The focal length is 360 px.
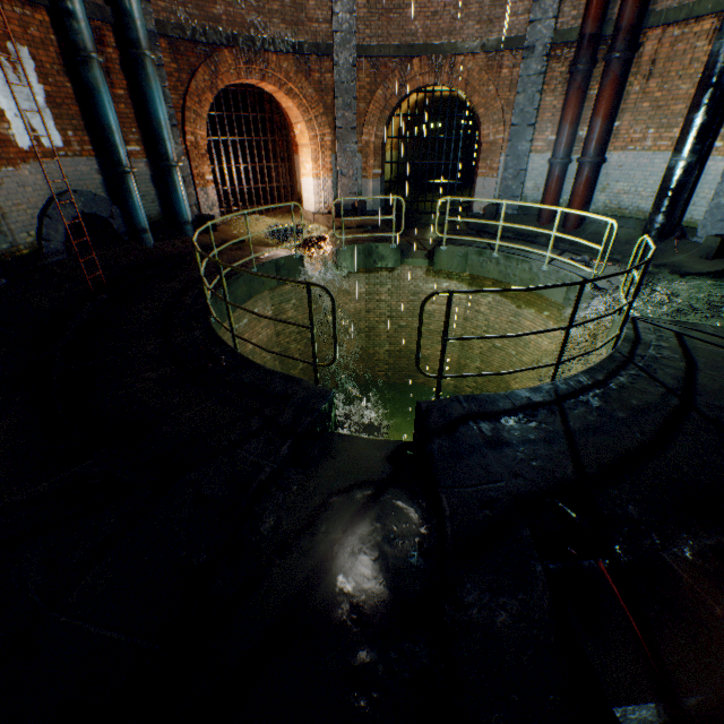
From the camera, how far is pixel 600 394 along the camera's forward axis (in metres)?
4.06

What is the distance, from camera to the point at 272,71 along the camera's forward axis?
10.3m

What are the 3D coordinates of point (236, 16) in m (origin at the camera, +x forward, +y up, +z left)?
(9.48, 9.05, 3.28)

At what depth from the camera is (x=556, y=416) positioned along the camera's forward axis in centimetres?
373

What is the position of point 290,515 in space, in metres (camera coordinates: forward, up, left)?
(2.99, -1.27, 0.59)

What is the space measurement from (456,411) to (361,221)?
10.2 m

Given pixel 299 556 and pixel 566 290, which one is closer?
pixel 299 556

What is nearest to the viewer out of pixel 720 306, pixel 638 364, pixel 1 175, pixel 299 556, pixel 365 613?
pixel 365 613

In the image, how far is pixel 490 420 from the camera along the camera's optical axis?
145 inches

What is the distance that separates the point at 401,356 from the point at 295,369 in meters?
3.68

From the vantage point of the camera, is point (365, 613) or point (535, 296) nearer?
point (365, 613)

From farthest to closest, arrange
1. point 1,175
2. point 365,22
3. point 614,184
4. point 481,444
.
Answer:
1. point 365,22
2. point 614,184
3. point 1,175
4. point 481,444

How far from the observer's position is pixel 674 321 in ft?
19.2

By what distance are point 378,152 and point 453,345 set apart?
700cm

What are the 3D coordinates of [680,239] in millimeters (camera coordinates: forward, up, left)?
(8555, 2901, -7525)

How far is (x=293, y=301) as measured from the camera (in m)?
10.3

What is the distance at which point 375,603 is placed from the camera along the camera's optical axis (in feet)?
7.90

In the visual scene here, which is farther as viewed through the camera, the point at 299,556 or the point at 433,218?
the point at 433,218

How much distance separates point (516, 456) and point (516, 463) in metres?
0.09

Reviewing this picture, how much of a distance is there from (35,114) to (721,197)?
13.9 metres

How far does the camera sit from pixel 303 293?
10.4 meters

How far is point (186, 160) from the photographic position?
32.4 ft

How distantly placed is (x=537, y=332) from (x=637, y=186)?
8735 mm
